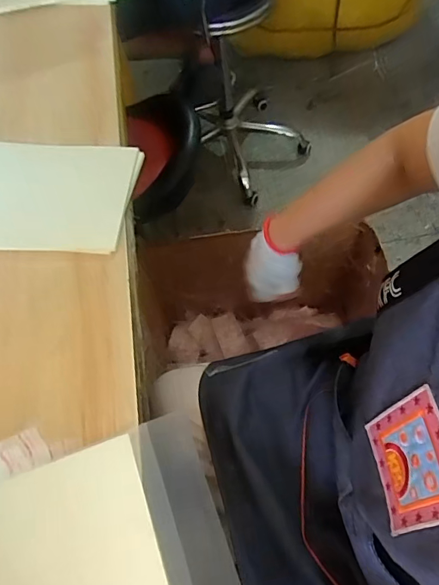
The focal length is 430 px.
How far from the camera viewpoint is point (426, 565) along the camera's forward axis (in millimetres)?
239

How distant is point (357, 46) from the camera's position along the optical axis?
1994mm

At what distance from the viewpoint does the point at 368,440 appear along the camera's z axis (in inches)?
12.50

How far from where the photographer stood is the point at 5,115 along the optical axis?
0.862 meters

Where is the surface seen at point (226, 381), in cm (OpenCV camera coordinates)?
(1.2, 12.1, 55.9)

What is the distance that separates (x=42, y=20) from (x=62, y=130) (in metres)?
0.174

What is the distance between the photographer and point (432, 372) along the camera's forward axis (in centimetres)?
25.8

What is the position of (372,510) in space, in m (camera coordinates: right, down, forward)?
(0.116, 0.166, 0.299)

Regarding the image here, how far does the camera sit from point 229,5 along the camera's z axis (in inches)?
48.87

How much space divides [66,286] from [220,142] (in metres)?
1.393

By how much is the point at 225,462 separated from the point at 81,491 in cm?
17.8

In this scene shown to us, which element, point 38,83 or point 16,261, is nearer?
point 16,261

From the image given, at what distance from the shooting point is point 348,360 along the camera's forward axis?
476 mm

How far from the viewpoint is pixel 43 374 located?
51.3 cm

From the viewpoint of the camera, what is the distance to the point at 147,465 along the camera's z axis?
42.9 cm

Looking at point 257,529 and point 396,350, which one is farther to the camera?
point 257,529

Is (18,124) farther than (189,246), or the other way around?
(189,246)

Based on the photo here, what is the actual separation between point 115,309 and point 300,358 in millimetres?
239

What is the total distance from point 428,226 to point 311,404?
125.2cm

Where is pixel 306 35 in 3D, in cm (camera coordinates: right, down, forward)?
(38.3, -107.3, 189.4)

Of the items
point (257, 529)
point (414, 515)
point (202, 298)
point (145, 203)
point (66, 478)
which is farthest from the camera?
point (202, 298)

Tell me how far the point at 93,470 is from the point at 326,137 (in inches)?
67.00

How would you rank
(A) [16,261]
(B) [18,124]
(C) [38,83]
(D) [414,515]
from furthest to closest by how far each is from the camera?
(B) [18,124] → (C) [38,83] → (A) [16,261] → (D) [414,515]
